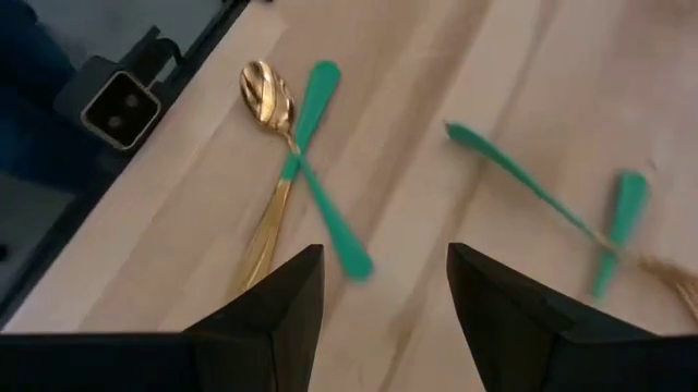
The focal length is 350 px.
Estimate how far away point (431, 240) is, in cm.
22.5
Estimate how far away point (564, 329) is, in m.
0.060
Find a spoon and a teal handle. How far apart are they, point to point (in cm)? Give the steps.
Spoon: pixel (267, 96), depth ≈ 24.4 cm
Teal handle: pixel (325, 74), depth ≈ 26.5 cm
Gap in the image plane ≈ 4.5 cm
Depth gap = 26.5 − 24.4 = 2.1 cm
Total distance = √(gap in the image plane² + depth gap²) = √(4.5² + 2.1²) = 5.0 cm
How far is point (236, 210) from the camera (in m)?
0.238
